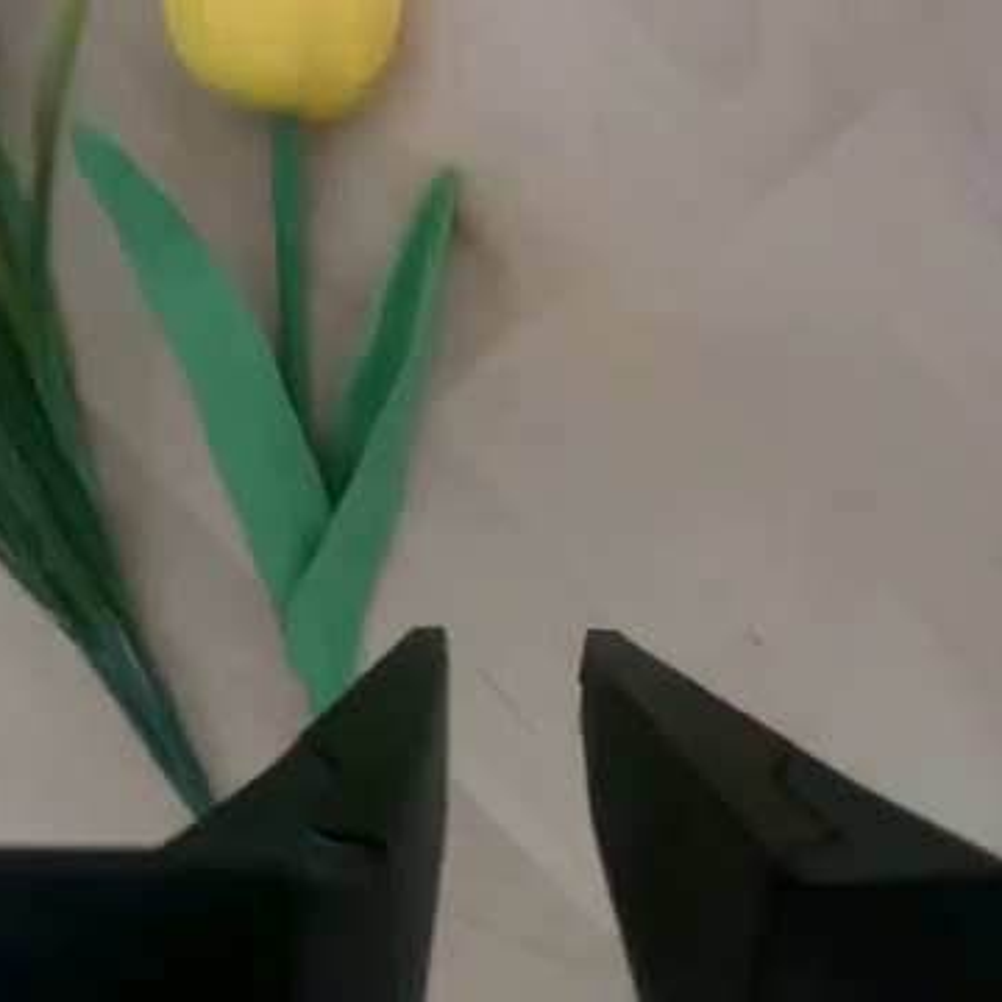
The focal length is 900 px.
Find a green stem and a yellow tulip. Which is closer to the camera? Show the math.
Green stem: at (285, 126), depth ~ 14.8 cm
Yellow tulip: at (293, 54), depth ~ 12.4 cm
Depths: 12.4 < 14.8
Answer: yellow tulip
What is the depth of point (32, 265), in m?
0.159
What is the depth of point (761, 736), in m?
0.076
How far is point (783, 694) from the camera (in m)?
0.174
